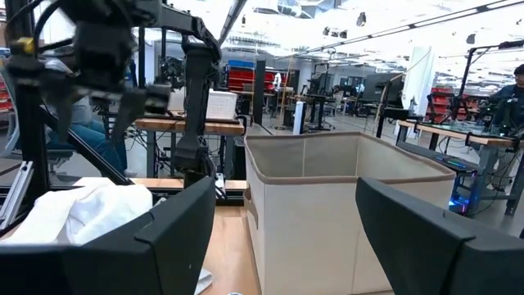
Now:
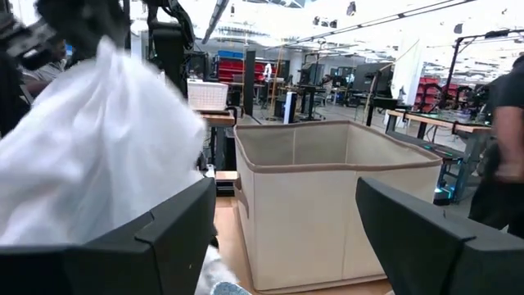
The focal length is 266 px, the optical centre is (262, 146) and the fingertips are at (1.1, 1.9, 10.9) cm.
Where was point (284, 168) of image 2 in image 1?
[294, 180]
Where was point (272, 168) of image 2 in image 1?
[282, 179]
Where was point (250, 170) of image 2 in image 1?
[261, 181]
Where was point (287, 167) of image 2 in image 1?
[297, 179]
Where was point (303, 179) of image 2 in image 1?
[313, 191]
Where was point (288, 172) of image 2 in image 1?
[298, 184]
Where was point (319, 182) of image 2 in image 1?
[330, 195]
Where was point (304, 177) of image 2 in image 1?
[314, 189]
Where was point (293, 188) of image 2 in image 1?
[303, 201]
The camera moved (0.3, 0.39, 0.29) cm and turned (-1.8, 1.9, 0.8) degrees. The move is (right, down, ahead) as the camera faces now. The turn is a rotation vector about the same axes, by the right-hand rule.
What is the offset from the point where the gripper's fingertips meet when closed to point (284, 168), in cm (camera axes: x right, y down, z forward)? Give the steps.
Same point in image 1: (294, 180)
Lens distortion: small
Without the rotation = (294, 180) rotated by (1.8, -1.9, -0.8) degrees = (285, 171)
Shift in y = 171 − 168 = 3 px, too small to triangulate
Depth ≈ 35.9 cm
Right of the camera = (x − centre x) × depth / focal length = (284 − 262) × 35.9 / 266 = 3.0 cm
Down from the camera = (y − centre y) × depth / focal length = (168 − 146) × 35.9 / 266 = 3.0 cm
Offset = (right, down, depth) − fingertips = (3.0, 3.0, 35.9) − (1.1, 1.9, 10.9) = (1.9, 1.1, 25.0) cm
Between the fingers? no
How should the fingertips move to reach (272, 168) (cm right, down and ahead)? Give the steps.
Same point in image 1: (282, 179)
Lens distortion: small
Without the rotation = (282, 179) rotated by (1.8, -1.9, -0.8) degrees = (273, 170)
Shift in y = 170 − 168 = 2 px, too small to triangulate
Depth ≈ 35.8 cm
Right of the camera = (x − centre x) × depth / focal length = (272 − 262) × 35.8 / 266 = 1.3 cm
Down from the camera = (y − centre y) × depth / focal length = (168 − 146) × 35.8 / 266 = 3.0 cm
Offset = (right, down, depth) − fingertips = (1.3, 3.0, 35.8) − (1.1, 1.9, 10.9) = (0.2, 1.1, 24.9) cm
Between the fingers? no
